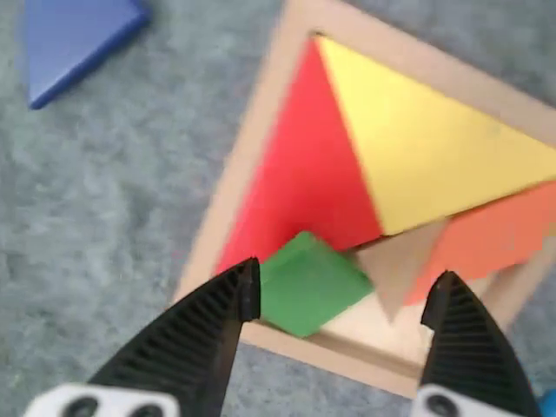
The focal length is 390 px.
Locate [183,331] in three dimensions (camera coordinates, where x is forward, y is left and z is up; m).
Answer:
(0.092, 0.024, -0.029)

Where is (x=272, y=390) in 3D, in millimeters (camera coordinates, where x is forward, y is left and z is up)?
(171, 6, -79)

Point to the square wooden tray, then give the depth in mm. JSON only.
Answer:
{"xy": [232, 187], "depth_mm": 131}

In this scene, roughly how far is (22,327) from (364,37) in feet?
0.551

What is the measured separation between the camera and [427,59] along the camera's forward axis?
119mm

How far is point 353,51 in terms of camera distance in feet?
0.387

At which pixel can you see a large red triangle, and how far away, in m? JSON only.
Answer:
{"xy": [301, 178], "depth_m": 0.130}

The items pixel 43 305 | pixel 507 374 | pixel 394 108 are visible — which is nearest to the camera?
pixel 507 374

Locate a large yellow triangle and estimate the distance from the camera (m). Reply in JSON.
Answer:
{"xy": [426, 147], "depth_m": 0.127}

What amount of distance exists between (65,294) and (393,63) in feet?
0.476

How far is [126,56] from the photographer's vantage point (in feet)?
0.410

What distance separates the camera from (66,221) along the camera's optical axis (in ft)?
0.469

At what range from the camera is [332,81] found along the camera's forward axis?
0.120 meters

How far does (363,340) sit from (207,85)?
11.7 cm

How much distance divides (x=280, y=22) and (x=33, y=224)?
0.369ft

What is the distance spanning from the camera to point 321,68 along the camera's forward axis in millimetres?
119

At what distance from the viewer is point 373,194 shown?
13.2 centimetres

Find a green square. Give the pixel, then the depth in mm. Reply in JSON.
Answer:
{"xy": [309, 283], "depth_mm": 134}

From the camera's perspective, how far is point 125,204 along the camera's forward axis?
141 millimetres

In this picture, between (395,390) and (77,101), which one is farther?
(395,390)

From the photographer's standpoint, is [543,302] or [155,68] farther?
[543,302]
